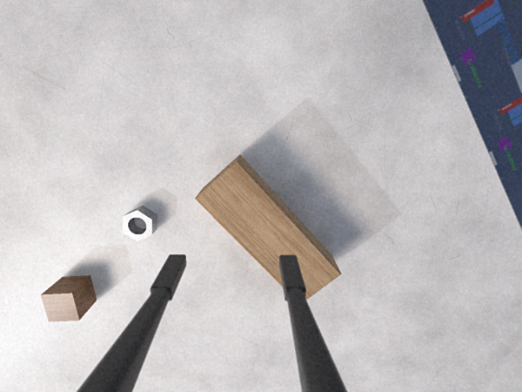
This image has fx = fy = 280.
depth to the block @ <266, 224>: 283 mm.
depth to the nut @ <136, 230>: 323 mm.
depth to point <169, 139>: 302 mm.
